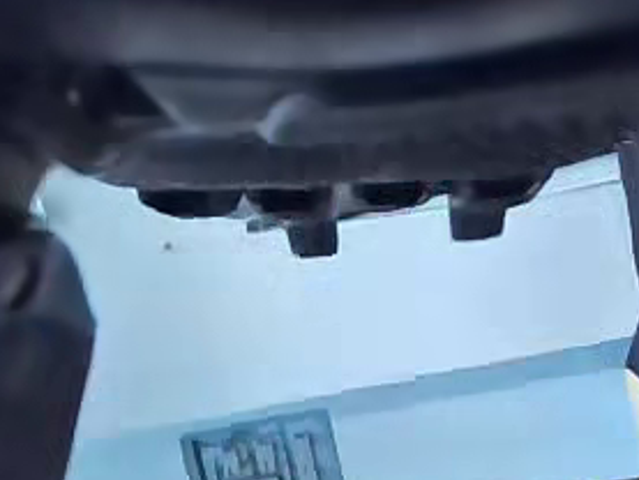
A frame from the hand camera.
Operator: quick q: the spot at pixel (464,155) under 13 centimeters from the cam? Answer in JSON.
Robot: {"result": true}
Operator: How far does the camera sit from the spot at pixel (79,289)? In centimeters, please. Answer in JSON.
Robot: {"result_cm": 6.9}
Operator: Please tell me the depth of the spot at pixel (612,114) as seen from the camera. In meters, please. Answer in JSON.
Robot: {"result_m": 0.068}
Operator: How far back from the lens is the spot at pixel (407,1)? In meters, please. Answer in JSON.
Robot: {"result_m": 0.056}
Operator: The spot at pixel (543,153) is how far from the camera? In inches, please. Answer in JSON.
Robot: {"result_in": 3.0}
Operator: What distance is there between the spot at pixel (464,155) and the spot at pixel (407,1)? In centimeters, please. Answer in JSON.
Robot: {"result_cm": 2.2}
